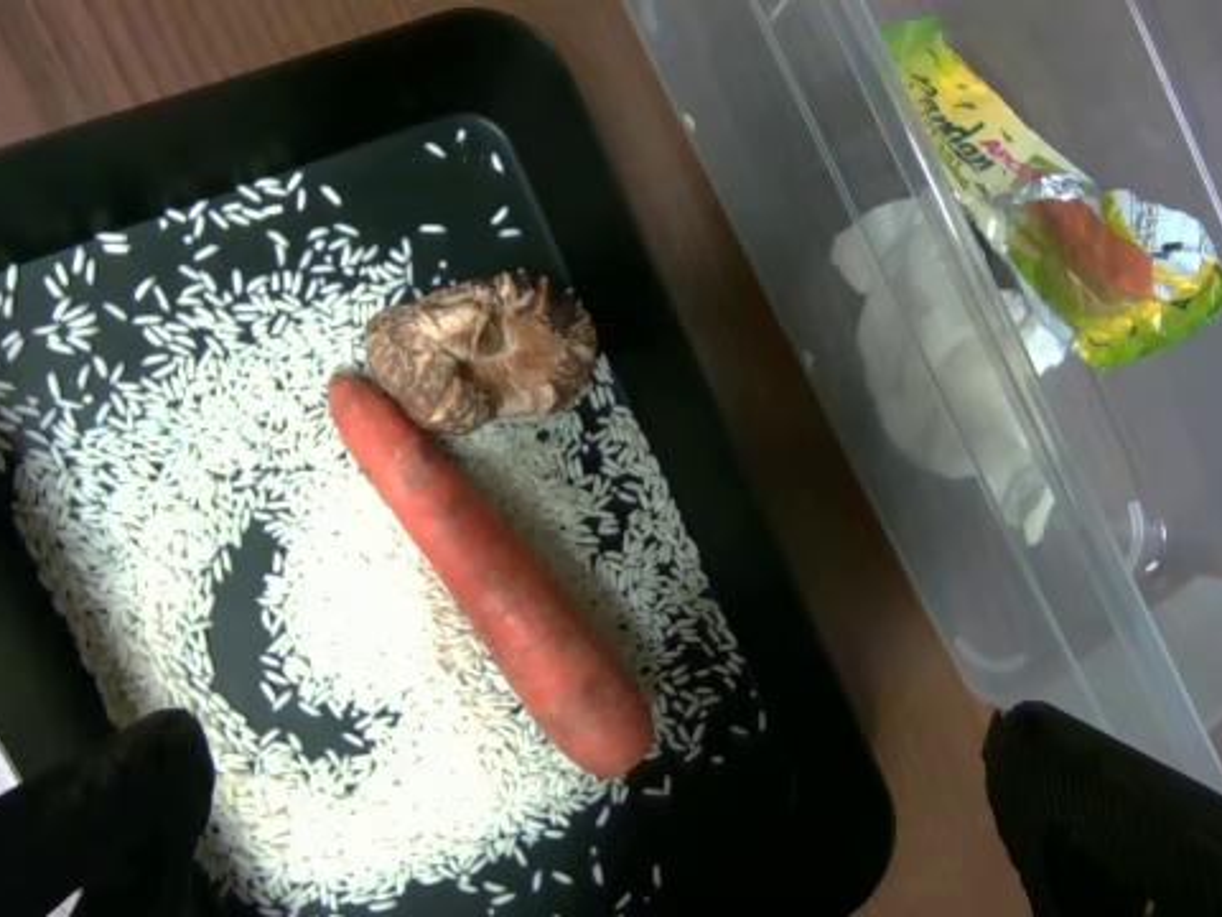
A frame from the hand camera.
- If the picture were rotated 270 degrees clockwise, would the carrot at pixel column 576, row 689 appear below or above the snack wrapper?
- Below.
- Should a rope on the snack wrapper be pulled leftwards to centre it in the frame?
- Yes.
